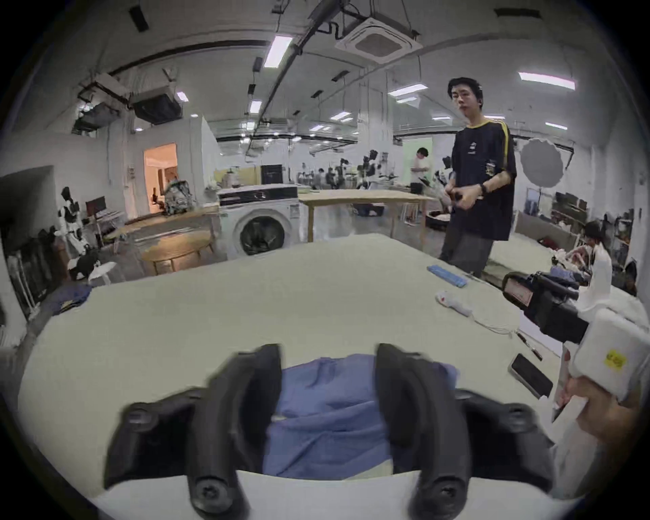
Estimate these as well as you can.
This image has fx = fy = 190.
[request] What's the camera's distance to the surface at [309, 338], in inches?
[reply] About 17.6 inches
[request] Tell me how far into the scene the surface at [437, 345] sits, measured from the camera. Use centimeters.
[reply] About 40.3 centimeters
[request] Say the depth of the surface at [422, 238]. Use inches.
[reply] About 94.6 inches
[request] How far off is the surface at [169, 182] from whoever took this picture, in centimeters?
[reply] About 112.6 centimeters
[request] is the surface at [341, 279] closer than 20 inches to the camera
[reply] No
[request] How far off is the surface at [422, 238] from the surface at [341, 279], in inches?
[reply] About 84.6 inches
